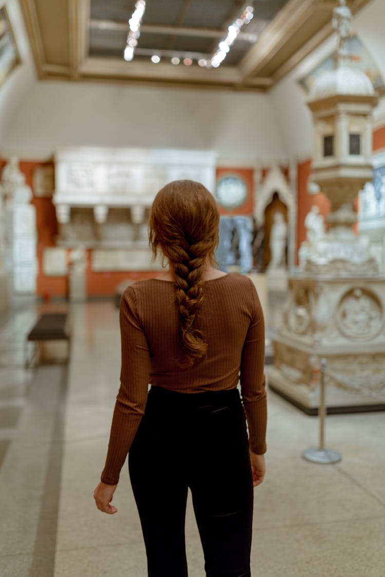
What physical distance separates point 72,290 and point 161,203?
15.3 metres

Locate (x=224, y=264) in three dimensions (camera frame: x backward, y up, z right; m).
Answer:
(-5.91, 0.25, 0.35)

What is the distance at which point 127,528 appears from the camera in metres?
2.89

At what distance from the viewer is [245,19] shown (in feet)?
37.7

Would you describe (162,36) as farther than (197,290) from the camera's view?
Yes

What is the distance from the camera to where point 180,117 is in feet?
52.3

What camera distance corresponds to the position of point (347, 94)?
5.17 metres

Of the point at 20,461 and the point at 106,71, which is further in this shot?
the point at 106,71

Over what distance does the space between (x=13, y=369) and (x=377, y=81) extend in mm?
8756

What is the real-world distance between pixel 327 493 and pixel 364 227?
9.71 metres

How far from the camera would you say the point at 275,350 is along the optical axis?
5.79 meters

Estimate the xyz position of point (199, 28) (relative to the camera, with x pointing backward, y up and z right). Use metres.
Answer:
(-12.44, 5.89, 0.16)

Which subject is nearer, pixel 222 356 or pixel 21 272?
pixel 222 356

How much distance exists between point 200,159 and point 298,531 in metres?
14.2

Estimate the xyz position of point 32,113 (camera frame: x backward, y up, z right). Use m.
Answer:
(-15.09, 4.83, -4.41)

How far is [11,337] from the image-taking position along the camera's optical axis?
9.52 m

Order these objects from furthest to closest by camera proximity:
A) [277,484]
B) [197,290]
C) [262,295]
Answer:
[262,295] > [277,484] > [197,290]

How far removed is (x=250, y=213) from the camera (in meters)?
17.4

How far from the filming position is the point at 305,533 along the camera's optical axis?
2775mm

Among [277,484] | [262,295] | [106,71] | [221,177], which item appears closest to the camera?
[277,484]

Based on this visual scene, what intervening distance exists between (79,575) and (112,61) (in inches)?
547

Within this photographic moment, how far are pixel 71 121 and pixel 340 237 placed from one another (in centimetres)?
1202

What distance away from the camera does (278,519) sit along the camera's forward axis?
294 cm
